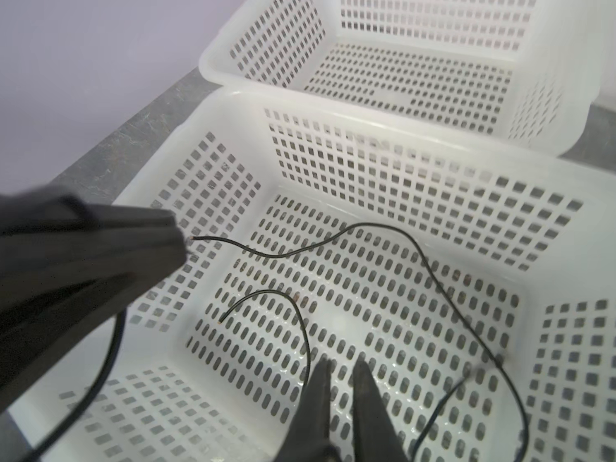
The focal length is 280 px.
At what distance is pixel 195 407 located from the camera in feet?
0.76

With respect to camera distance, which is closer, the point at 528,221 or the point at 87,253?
the point at 87,253

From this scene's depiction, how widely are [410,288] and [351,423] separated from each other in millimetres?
190

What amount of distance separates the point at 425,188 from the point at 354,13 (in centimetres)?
31.6

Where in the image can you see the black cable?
(424, 255)

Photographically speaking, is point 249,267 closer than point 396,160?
No

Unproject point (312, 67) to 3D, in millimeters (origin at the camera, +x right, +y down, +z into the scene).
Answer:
(9, -227, 404)

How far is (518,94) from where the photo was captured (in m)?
0.28

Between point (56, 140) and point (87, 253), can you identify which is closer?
point (87, 253)

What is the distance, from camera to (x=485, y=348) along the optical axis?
204 millimetres

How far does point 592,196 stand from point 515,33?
0.857 feet

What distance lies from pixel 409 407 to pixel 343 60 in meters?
0.41

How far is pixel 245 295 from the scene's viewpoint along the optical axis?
0.938ft

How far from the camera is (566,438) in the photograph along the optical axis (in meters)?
0.14

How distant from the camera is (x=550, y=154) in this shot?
6.39 inches

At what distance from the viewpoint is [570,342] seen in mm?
161

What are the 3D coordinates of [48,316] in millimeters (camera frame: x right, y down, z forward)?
(-72, 22, 89)

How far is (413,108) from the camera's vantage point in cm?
32.5
